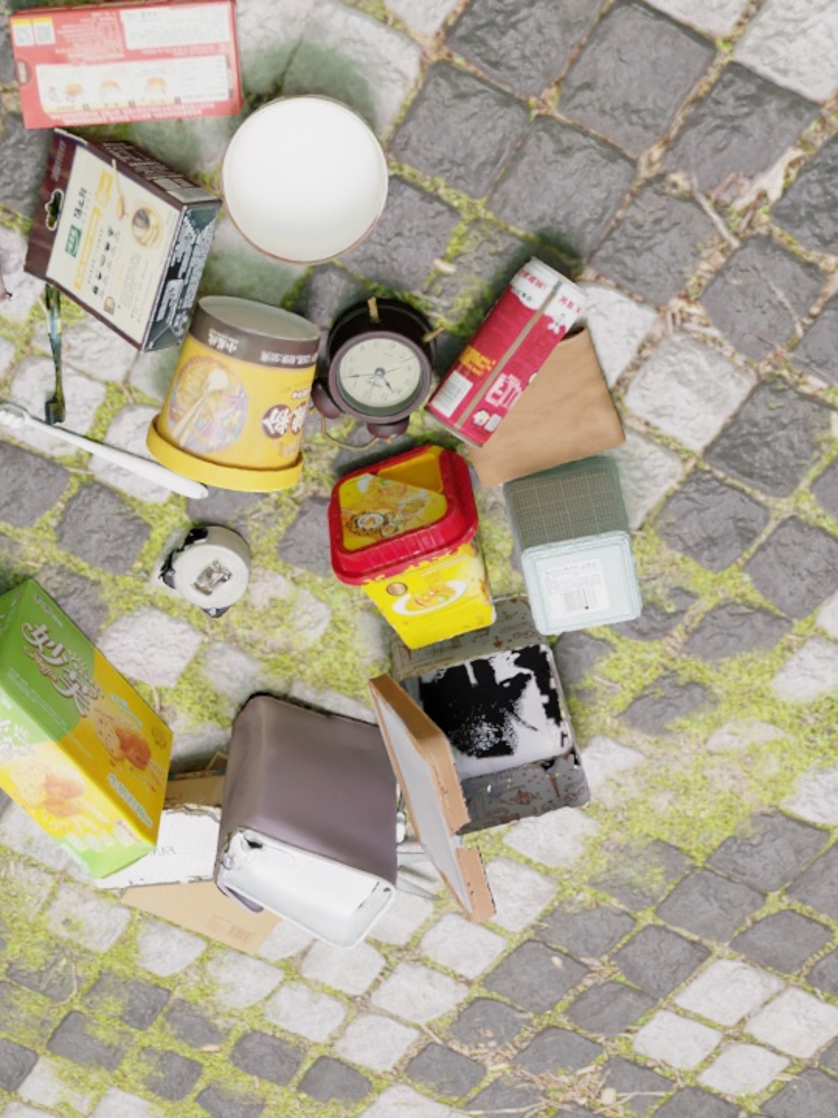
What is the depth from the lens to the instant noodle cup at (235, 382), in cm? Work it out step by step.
Edge pixels: (259, 302), (216, 486)
Physical size parallel to the image plane ~ 13.9 cm
Size in pixels = sqrt((259 - 216)**2 + (486 - 302)**2) = 189 px
Focal length ~ 1420 px
Distance = focal length * physical size / size in pixels = 1420 * 13.9 / 189 = 104.4 cm
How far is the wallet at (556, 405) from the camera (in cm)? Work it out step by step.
Edge pixels: (468, 454), (615, 404)
Physical size parallel to the image plane ~ 11.7 cm
Size in pixels = sqrt((615 - 468)**2 + (454 - 404)**2) = 155 px
Distance = focal length * physical size / size in pixels = 1420 * 11.7 / 155 = 107.2 cm
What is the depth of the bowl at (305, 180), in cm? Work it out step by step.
Edge pixels: (306, 95), (306, 265)
Physical size parallel to the image plane ~ 11.7 cm
Size in pixels = 265 - 95 = 170 px
Distance = focal length * physical size / size in pixels = 1420 * 11.7 / 170 = 97.7 cm
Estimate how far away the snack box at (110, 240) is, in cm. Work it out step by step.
Edge pixels: (141, 148), (99, 321)
Physical size parallel to the image plane ~ 12.5 cm
Size in pixels = sqrt((141 - 99)**2 + (321 - 148)**2) = 178 px
Distance = focal length * physical size / size in pixels = 1420 * 12.5 / 178 = 99.7 cm
